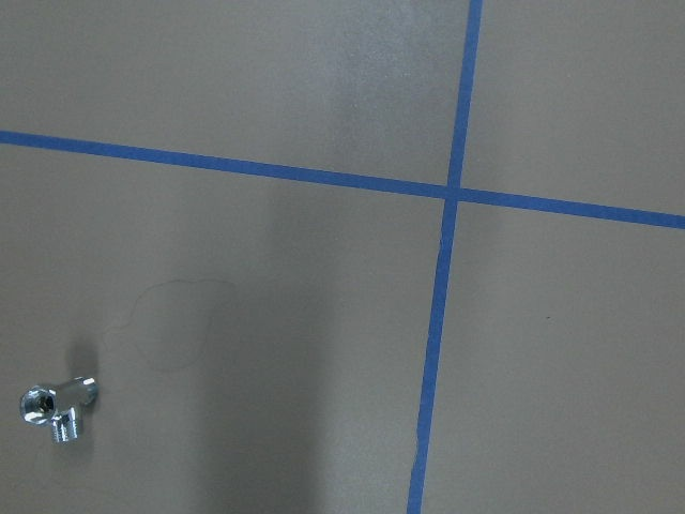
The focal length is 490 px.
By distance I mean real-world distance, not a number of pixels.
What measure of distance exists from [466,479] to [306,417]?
0.13 m

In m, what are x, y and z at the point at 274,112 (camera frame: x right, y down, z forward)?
(-0.054, -0.112, 0.389)

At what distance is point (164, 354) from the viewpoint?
376 millimetres

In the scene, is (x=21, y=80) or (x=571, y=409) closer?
(x=571, y=409)

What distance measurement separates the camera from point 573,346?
14.63 inches

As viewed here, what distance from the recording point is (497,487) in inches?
14.37

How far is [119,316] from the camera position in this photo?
14.92 inches

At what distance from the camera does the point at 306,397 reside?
372 millimetres

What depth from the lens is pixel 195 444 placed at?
14.61 inches

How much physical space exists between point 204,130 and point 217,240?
0.09m

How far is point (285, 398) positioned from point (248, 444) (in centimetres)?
4.4

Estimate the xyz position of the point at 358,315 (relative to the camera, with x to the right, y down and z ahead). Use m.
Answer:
(0.012, 0.046, 0.376)

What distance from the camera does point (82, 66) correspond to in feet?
1.29

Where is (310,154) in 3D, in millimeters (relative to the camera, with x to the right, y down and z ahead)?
(-25, -79, 386)

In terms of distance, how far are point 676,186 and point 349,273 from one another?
261 millimetres

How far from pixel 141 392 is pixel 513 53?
389 millimetres

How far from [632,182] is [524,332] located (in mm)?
143

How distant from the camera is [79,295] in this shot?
380 millimetres

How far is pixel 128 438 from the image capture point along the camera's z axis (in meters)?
0.37
